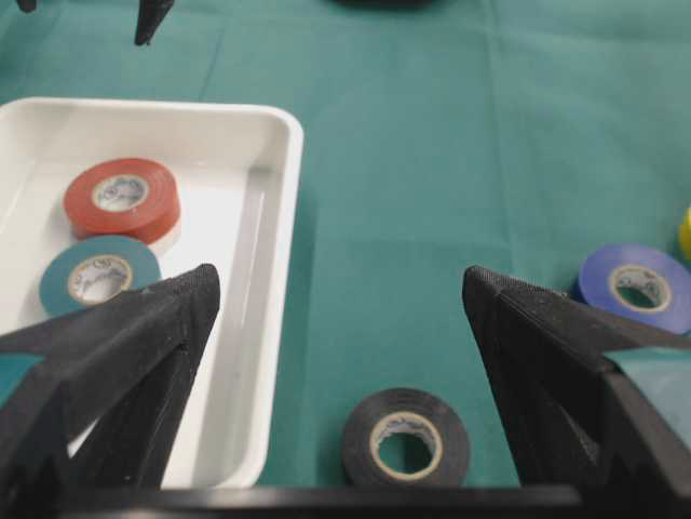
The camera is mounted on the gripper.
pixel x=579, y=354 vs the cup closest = cup not visible
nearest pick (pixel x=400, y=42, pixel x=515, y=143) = pixel x=515, y=143
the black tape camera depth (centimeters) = 38.1
